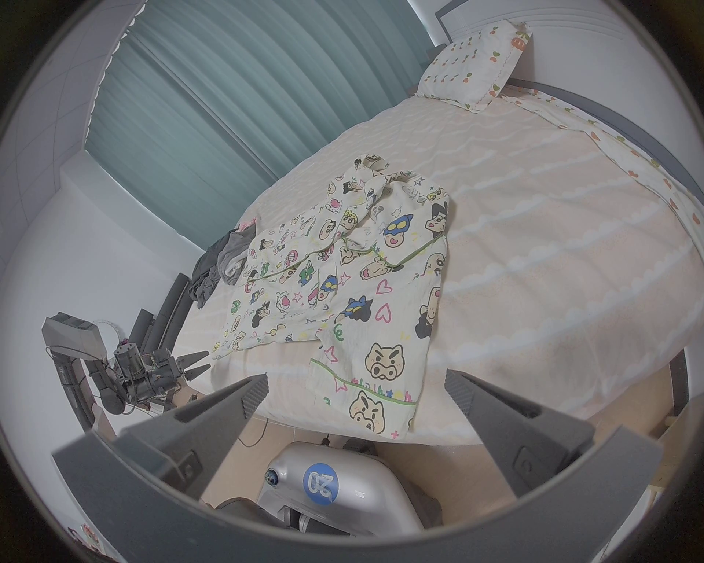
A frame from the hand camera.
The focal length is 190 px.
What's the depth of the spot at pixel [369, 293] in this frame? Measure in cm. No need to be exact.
25
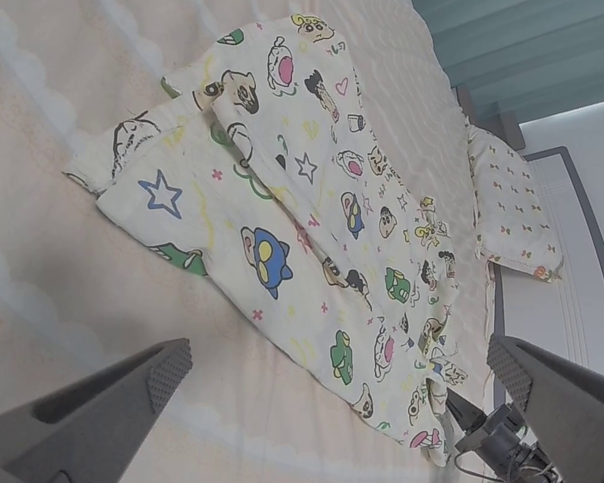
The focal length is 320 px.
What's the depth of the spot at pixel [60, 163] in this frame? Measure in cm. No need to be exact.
14
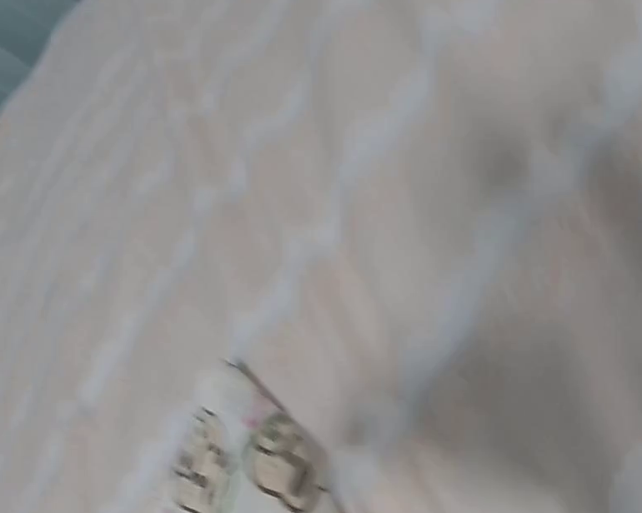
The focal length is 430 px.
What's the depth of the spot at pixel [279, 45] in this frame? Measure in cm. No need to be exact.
25
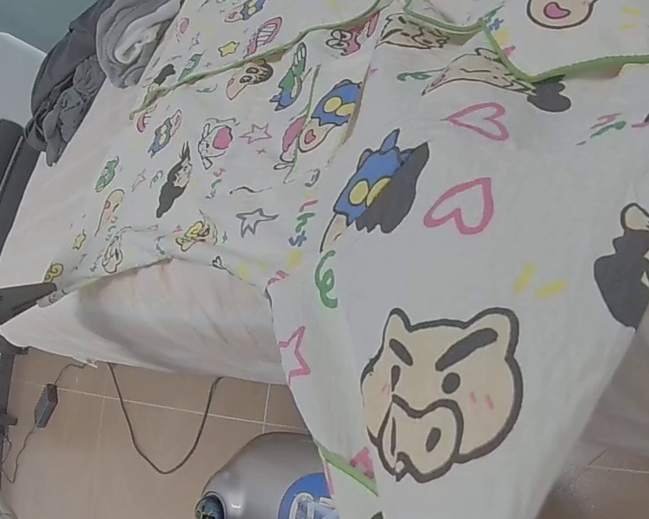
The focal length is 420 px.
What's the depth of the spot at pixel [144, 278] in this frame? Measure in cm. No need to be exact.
37
